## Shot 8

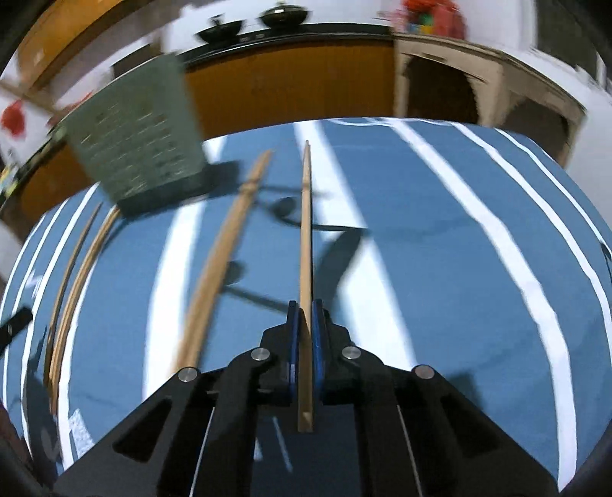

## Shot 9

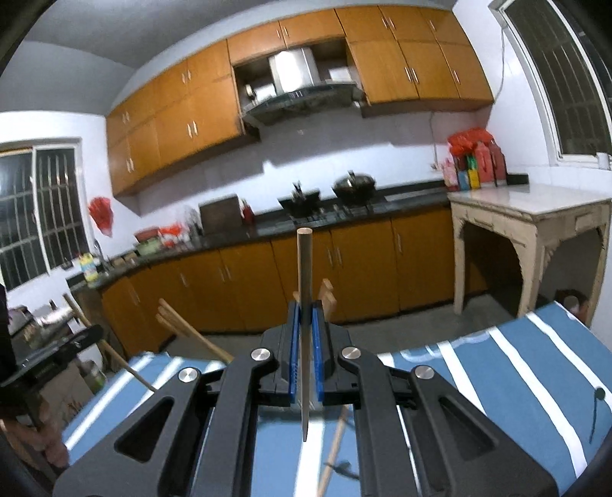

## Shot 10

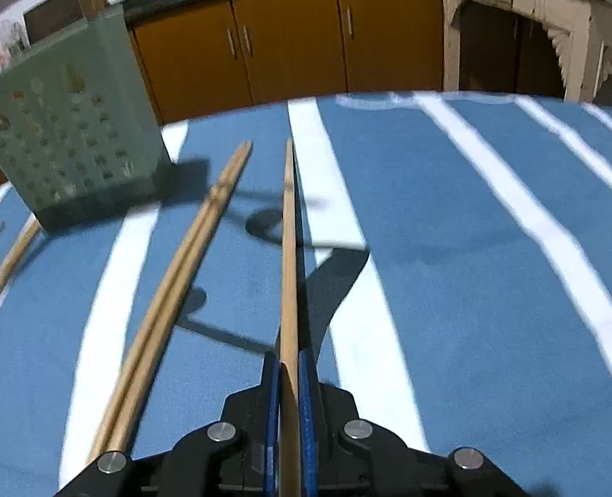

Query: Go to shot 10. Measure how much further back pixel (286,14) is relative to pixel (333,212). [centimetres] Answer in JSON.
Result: {"answer_cm": 88}
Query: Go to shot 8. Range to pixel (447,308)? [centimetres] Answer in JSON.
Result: {"answer_cm": 12}
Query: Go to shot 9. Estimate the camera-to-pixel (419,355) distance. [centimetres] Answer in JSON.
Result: {"answer_cm": 41}
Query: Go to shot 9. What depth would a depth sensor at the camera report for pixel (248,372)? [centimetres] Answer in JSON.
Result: {"answer_cm": 6}
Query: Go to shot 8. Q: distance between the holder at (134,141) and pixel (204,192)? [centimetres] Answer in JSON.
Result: {"answer_cm": 9}
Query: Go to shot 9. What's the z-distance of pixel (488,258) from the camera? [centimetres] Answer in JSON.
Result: {"answer_cm": 132}
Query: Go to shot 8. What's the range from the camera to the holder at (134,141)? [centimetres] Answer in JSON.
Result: {"answer_cm": 16}
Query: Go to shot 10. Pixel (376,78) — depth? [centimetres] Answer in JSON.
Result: {"answer_cm": 131}
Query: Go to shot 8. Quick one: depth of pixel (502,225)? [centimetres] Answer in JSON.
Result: {"answer_cm": 16}
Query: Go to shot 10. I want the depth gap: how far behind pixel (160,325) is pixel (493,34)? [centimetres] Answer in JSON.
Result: {"answer_cm": 99}
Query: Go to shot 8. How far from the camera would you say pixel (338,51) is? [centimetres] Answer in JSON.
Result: {"answer_cm": 93}
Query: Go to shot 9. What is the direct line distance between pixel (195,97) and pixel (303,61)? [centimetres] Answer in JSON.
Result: {"answer_cm": 90}
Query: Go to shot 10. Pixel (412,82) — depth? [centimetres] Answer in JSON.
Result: {"answer_cm": 133}
